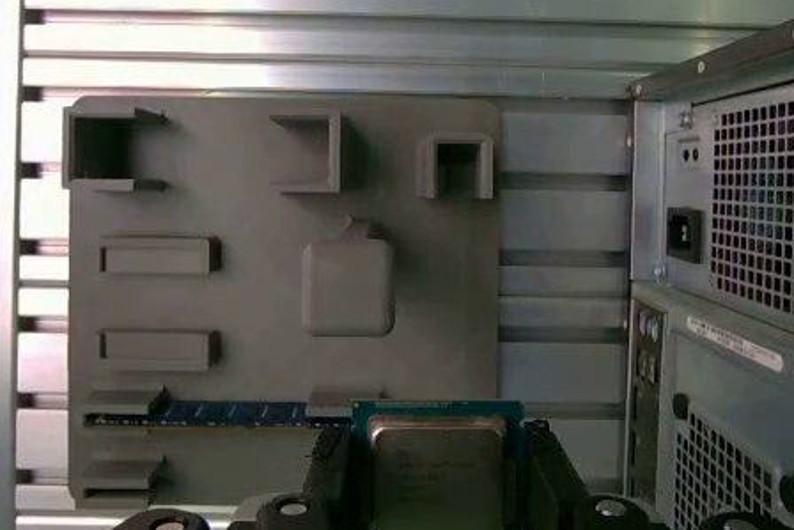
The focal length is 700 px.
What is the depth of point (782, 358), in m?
0.21
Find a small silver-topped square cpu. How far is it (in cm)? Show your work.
Pixel: (438, 474)
Edge pixels: (371, 491), (504, 491)
Apparent size = 504 − 371 = 133 px
Real size ≈ 2.8 cm
Depth = focal length × real size / apparent size = 700 × 2.8 / 133 = 14.7 cm
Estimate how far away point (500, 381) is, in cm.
36.3
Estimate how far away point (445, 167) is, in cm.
34.7
